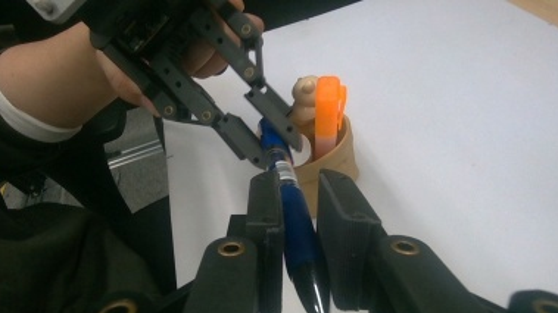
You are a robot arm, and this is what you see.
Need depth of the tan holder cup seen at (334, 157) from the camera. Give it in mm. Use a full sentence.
The tan holder cup seen at (334, 157) is at a depth of 238mm.

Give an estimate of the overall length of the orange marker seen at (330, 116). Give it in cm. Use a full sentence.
Along its longest axis, the orange marker seen at (330, 116) measures 5.2cm.

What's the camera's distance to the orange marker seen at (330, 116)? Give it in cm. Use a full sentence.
Looking through the camera, the orange marker seen at (330, 116) is about 21.3cm away.

